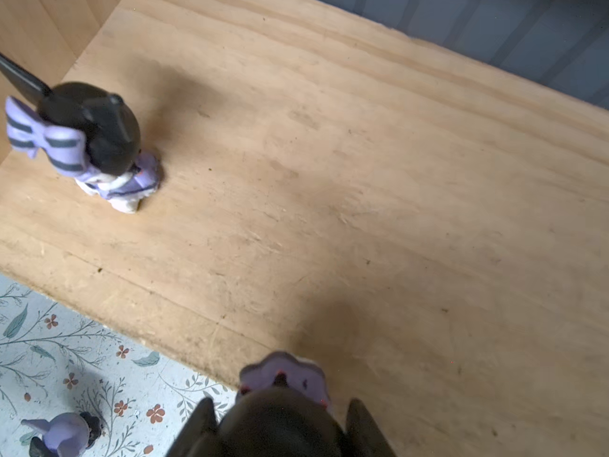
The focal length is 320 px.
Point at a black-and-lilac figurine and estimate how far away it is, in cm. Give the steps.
Location: (70, 432)
Endpoints: (29, 447), (99, 436)
Apparent size = sqrt((99 - 29)^2 + (447 - 436)^2) = 71 px
True size: about 6.0 cm
Depth = focal length * true size / apparent size = 320 * 6.0 / 71 = 27.0 cm
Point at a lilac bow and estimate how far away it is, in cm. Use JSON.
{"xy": [32, 132], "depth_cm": 10.4}
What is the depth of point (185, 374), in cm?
32.8
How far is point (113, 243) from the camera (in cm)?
14.4
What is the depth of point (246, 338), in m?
0.134
